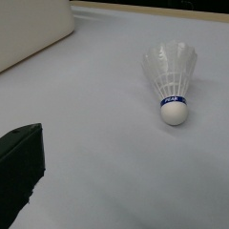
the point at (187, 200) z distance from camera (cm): 14.8
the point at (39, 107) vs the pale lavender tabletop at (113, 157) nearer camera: pale lavender tabletop at (113, 157)
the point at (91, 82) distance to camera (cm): 28.2
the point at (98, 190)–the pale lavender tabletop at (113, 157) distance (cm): 3.2
